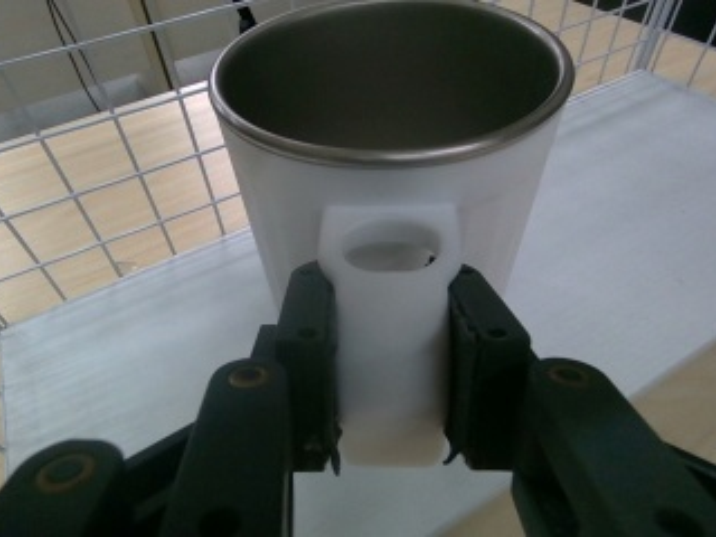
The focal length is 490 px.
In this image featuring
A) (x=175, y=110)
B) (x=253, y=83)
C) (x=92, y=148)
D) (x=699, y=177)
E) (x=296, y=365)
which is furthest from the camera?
(x=175, y=110)

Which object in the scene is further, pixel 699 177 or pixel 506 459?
pixel 699 177

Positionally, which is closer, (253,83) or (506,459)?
(506,459)

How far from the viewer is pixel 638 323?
186 mm

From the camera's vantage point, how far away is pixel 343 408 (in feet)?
0.276

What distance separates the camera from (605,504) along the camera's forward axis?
1.94 inches

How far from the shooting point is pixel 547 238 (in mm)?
219

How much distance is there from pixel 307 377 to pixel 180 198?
0.712 ft

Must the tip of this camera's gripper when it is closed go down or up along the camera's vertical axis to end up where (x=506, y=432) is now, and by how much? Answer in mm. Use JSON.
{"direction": "down", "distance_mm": 19}

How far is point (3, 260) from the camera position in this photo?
241 millimetres

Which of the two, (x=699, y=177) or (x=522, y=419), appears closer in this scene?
(x=522, y=419)

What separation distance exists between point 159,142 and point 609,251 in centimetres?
26.3

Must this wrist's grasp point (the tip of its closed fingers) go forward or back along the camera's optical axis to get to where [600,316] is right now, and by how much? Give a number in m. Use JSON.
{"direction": "forward", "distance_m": 0.075}

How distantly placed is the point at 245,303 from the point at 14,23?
1.489m

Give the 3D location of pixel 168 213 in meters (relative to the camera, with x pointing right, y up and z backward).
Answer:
(-0.102, 0.029, -0.256)

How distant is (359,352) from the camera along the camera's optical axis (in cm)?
8.4

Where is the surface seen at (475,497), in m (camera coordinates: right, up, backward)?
(0.035, -0.069, -0.147)

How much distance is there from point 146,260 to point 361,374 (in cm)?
18.1

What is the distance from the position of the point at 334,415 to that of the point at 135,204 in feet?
0.739

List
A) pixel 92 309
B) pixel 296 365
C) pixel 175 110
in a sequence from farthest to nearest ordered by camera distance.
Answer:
pixel 175 110, pixel 92 309, pixel 296 365

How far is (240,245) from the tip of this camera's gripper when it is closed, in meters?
0.126

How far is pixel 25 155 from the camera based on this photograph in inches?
12.08

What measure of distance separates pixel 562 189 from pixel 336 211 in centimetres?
18.0

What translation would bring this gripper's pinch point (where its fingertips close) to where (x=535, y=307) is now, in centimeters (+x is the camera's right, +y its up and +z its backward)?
(6.5, -0.8, -7.9)

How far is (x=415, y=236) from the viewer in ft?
0.320

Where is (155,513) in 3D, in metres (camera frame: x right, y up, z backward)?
(-0.027, -0.032, -0.063)

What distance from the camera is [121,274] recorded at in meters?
0.216
